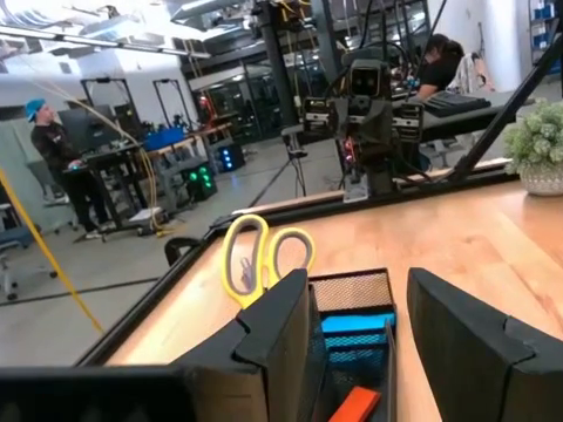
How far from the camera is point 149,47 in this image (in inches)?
211.65

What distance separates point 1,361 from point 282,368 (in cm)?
312.9

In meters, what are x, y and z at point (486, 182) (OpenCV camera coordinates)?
(0.387, -0.055, 0.681)

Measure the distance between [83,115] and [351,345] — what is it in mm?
4696

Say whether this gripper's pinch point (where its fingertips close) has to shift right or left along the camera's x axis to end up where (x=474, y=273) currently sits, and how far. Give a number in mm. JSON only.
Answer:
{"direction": "right", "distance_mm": 206}

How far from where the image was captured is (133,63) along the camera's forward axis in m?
5.44

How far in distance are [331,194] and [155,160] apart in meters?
4.49

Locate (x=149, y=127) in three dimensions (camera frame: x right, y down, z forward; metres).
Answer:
(-1.753, -1.125, 5.293)

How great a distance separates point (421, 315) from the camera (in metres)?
0.09

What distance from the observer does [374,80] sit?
56.1 centimetres

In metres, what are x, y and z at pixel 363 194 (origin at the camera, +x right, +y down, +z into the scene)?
(0.166, -0.035, 0.760)

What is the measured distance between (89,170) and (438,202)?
14.428 ft

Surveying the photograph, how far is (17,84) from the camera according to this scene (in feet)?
17.34

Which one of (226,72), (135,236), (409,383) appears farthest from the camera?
(226,72)

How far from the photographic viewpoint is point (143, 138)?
4.90 metres

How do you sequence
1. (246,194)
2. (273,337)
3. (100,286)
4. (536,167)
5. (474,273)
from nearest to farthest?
1. (273,337)
2. (474,273)
3. (536,167)
4. (100,286)
5. (246,194)

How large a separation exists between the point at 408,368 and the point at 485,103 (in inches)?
41.07

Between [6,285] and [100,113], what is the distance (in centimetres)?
223.5

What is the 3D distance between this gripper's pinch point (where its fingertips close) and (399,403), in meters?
0.24

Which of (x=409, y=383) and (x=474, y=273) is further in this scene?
(x=474, y=273)

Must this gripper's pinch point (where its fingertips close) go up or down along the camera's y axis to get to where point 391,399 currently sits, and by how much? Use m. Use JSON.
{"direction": "down", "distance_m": 0.127}

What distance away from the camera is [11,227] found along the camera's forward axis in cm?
385.2

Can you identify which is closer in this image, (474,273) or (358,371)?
(358,371)

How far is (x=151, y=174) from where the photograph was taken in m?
4.93

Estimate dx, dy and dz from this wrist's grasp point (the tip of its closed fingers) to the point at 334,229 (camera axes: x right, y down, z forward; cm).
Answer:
(7.7, 1.3, 57.7)

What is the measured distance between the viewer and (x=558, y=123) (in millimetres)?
504

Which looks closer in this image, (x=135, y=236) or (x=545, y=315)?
(x=545, y=315)
